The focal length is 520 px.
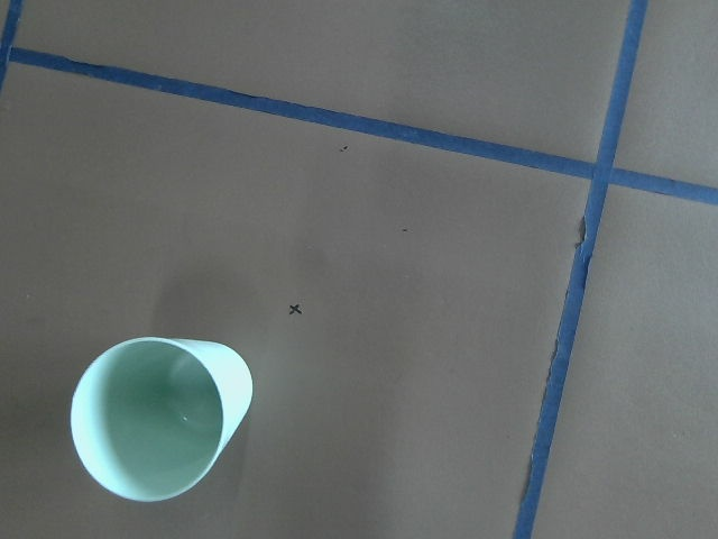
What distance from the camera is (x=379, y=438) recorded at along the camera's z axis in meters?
0.318

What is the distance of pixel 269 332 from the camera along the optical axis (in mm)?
326

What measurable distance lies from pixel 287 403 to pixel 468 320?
12.3 cm

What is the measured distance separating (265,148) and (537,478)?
0.864ft

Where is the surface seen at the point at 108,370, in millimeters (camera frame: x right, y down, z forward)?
(-126, 51, 260)

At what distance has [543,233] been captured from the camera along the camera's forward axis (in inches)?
12.49

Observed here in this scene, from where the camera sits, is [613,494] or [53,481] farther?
[53,481]

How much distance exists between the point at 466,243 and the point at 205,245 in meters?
0.165

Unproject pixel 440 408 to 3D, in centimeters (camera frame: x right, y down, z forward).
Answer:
(4.9, 8.6, 31.7)

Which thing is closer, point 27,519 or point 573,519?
point 573,519

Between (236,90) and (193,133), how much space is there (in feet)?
0.128

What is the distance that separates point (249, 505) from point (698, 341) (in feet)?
0.949

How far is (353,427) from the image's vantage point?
0.320 metres

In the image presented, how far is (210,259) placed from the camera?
33.1 centimetres

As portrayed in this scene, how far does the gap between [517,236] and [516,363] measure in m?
0.077

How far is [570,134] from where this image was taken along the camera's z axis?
319mm

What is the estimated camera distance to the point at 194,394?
1.058ft

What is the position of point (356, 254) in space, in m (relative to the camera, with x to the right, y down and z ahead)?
(-0.003, -0.008, 0.325)

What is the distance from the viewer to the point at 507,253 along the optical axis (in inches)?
12.53

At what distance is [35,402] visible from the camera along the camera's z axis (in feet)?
1.096
